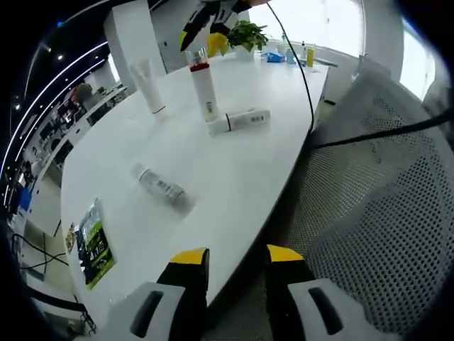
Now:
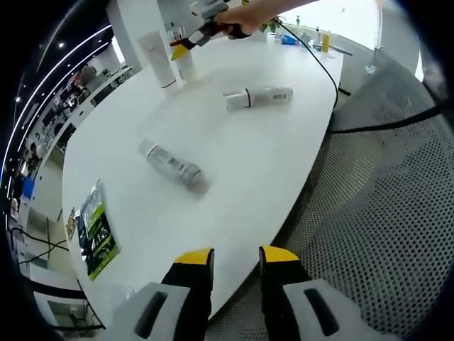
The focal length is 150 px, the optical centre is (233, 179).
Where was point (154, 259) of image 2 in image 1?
[146, 269]
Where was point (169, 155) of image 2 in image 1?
[158, 178]
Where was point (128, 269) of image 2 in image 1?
[123, 279]
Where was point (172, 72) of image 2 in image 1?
[161, 99]
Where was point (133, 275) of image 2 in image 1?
[128, 284]
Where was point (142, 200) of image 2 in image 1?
[136, 218]
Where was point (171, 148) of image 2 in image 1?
[160, 172]
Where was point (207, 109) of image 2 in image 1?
[192, 134]
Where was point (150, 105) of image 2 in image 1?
[141, 130]
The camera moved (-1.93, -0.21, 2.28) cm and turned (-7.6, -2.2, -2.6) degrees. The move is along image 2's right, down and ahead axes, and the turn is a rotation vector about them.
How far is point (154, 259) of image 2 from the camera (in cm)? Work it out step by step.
Same point in image 1: (146, 269)
Lens distortion: too large to triangulate
Depth ~ 13.5 cm
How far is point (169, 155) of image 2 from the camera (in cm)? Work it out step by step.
Same point in image 1: (158, 178)
Lens distortion: too large to triangulate
Depth ~ 16.7 cm
